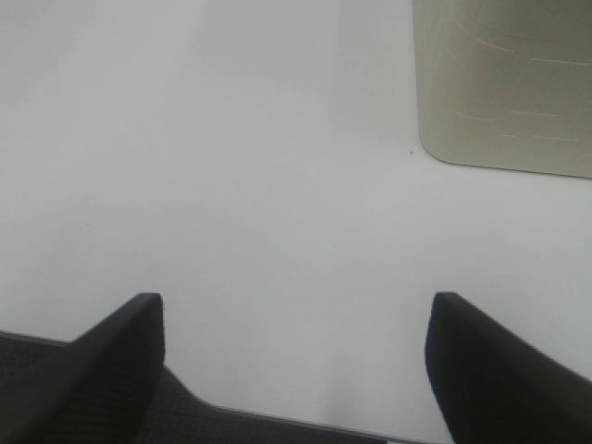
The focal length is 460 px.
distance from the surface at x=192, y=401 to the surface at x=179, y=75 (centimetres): 30.1
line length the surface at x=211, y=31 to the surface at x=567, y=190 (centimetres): 37.2
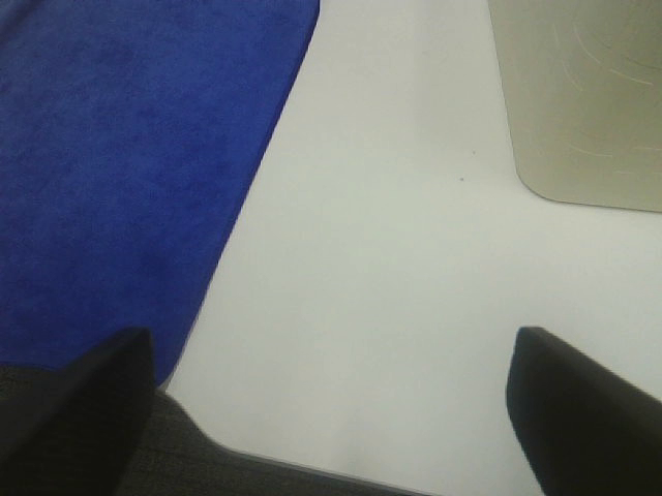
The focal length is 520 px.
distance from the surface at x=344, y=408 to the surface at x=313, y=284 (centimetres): 8.4
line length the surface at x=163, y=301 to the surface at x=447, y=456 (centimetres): 20.0
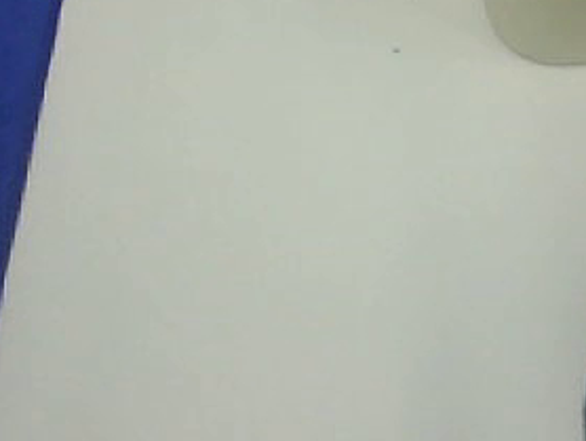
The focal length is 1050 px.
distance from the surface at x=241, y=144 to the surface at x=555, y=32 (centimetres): 14.5
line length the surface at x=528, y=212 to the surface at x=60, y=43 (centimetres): 22.4
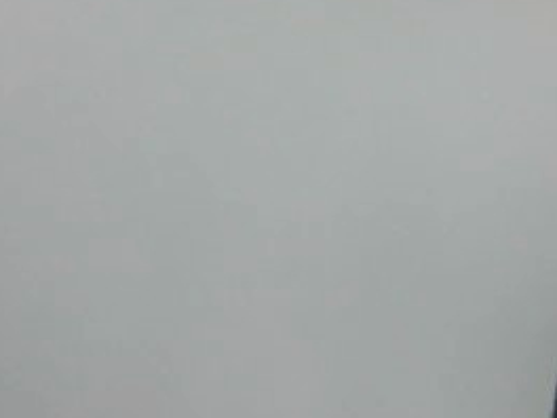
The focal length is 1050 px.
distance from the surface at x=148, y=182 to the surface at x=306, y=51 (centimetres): 7.8
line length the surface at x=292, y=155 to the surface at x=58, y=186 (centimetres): 8.1
